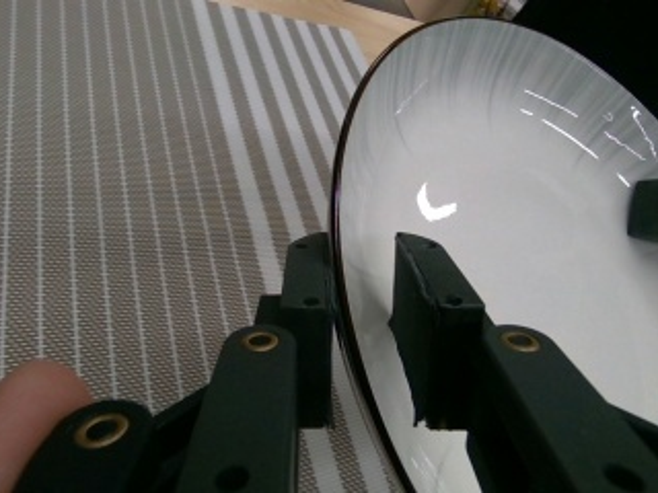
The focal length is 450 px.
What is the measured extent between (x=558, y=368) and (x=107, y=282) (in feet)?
0.632

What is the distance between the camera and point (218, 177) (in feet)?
0.857

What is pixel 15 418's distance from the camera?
0.176 ft

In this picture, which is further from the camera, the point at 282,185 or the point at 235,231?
the point at 282,185

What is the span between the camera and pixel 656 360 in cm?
17.8

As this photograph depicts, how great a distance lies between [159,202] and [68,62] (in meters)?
0.110

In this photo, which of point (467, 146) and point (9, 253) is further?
point (9, 253)

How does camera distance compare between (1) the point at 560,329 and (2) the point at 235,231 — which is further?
(2) the point at 235,231

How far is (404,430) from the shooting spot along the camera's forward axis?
94mm

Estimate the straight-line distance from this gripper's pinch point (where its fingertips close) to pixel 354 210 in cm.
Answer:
2.1

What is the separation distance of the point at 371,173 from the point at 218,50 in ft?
0.798

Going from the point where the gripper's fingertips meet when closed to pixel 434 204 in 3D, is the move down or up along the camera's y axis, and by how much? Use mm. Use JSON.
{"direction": "up", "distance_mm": 21}

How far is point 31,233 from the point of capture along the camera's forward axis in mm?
199

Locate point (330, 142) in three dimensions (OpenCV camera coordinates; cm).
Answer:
(0.0, -7.5, 32.1)

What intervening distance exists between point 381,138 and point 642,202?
0.385 feet

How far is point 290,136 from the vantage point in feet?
1.010

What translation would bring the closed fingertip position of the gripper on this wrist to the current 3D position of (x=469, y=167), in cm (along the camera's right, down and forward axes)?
(4.4, -3.6, 5.6)

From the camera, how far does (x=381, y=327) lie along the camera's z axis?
107mm

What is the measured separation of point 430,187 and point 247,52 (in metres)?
0.240

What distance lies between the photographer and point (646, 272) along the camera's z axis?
0.183 m

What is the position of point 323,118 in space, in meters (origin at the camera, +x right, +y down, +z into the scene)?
(-0.004, -0.097, 0.335)

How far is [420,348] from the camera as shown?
0.262 feet

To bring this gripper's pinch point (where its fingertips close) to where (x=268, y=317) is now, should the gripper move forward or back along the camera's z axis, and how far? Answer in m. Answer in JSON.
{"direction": "back", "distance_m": 0.031}

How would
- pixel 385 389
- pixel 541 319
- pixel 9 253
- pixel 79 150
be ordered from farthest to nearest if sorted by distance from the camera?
pixel 79 150 > pixel 9 253 > pixel 541 319 > pixel 385 389

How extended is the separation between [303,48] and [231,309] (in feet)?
0.825

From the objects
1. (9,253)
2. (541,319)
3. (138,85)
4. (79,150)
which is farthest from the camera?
(138,85)

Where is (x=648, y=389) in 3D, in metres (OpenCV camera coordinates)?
(0.122, 0.055, 0.171)
